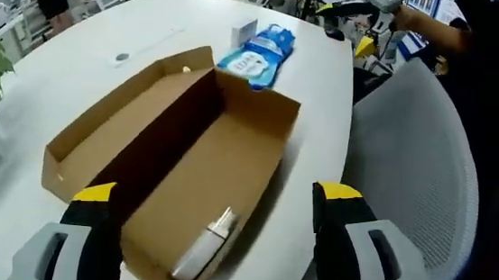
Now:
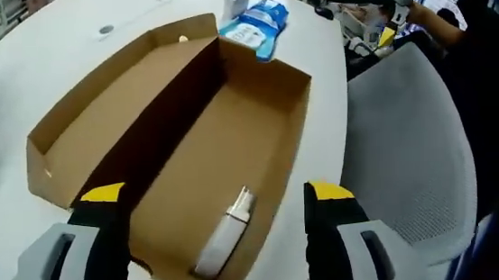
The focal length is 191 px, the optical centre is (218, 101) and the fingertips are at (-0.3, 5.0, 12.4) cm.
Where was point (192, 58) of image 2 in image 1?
[187, 88]
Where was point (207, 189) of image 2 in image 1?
[196, 206]
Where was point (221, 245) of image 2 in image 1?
[199, 256]
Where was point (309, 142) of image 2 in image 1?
[302, 166]
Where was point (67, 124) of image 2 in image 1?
[81, 140]
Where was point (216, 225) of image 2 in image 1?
[197, 238]
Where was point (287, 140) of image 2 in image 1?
[277, 166]
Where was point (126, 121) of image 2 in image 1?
[126, 141]
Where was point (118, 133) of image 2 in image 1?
[118, 150]
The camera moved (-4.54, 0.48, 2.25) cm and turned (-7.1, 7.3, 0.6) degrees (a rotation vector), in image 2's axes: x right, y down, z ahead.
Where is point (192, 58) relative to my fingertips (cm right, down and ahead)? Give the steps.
Same point in image 1: (187, 88)
Lens distortion: small
Without the rotation = (187, 88) rotated by (7.1, -7.3, -0.6) degrees = (160, 64)
Disparity in x = 160 − 192 = -32 px
Pixels from centre = 160 − 218 = -58 px
Depth = (focal length × move right − pixels from centre × move ahead) ÷ disparity = (191 × (-4.54) − (-58) × 2.25) ÷ (-32) = (-867.14 − (-130.5)) ÷ (-32) = -736.64 ÷ (-32) = 23.0 cm
Right of the camera = (x − centre x) × depth ÷ focal length = (192 − 218) × 23.0 ÷ 191 = -3.1 cm
Down from the camera = (y − centre y) × depth ÷ focal length = (58 − 101) × 23.0 ÷ 191 = -5.2 cm
From the fingertips = (right, down, depth) − fingertips = (-3.1, -5.2, 23.0) − (-0.3, 5.0, 12.4) = (-2.8, -10.2, 10.6) cm
If I closed now, would that point be between the fingertips? no
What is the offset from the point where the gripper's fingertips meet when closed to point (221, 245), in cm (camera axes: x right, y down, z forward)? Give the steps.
Same point in image 1: (199, 256)
Lens distortion: too large to triangulate
Estimated depth ≈ 15.9 cm
Right of the camera ≈ 0.4 cm
Down from the camera ≈ 15.1 cm
From the fingertips = (right, down, depth) − fingertips = (0.4, 15.1, 15.9) − (-0.3, 5.0, 12.4) = (0.7, 10.1, 3.5) cm
If I closed now, would that point be between the fingertips? no
